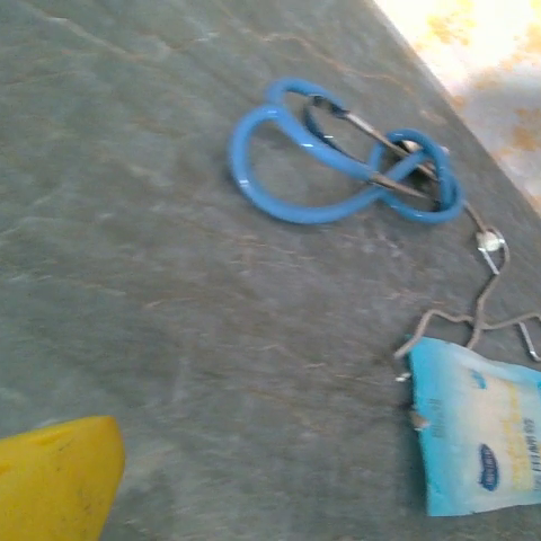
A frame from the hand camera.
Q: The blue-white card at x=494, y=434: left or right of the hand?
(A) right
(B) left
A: A
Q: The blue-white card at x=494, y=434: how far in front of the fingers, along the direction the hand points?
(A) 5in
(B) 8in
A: A
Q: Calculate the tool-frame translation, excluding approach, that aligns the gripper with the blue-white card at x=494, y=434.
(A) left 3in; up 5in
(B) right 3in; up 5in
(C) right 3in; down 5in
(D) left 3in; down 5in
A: C
